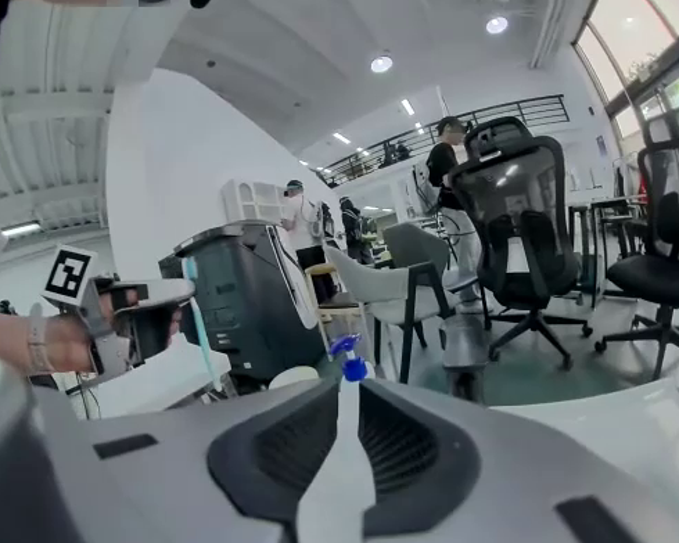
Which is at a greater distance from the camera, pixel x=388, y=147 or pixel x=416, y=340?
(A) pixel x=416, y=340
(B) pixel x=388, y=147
B
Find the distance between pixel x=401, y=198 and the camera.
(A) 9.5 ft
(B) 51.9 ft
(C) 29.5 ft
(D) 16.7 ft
D
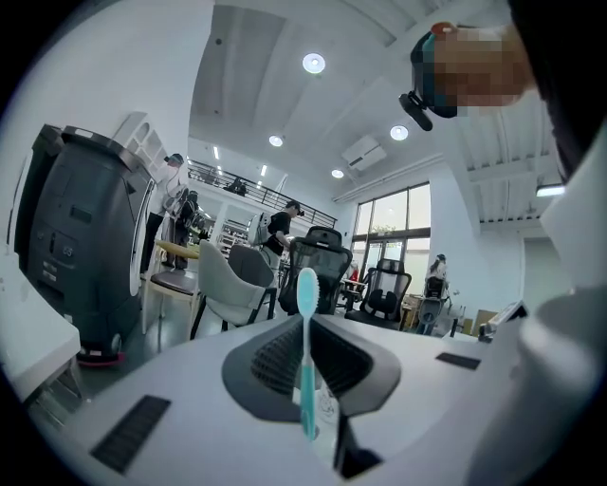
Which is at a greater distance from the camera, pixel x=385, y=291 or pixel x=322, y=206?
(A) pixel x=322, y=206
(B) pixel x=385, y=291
A
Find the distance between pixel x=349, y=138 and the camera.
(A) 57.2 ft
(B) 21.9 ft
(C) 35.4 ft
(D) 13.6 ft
D
